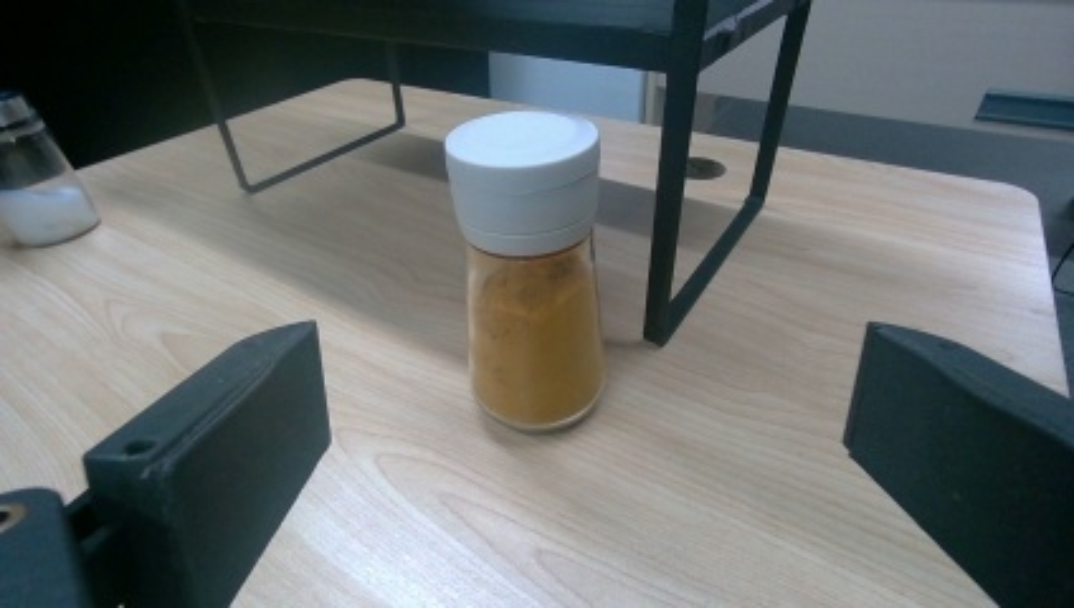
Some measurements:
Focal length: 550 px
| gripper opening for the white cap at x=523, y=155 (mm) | 57 |
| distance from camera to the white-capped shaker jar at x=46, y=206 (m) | 0.466 |
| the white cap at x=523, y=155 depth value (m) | 0.208 |
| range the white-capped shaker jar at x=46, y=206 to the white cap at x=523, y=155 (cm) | 48.7 |
